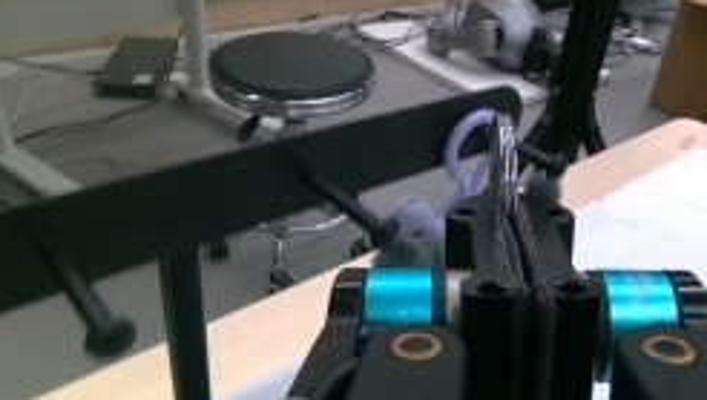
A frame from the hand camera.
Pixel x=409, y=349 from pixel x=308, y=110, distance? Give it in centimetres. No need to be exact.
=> 110 centimetres
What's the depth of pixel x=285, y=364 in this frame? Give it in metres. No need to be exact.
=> 0.37 metres
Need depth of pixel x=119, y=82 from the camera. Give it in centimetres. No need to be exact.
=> 212 centimetres
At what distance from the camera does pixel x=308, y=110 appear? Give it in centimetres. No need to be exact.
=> 115 centimetres
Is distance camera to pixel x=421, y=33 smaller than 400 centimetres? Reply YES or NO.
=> YES
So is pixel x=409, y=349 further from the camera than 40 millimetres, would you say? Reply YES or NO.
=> YES
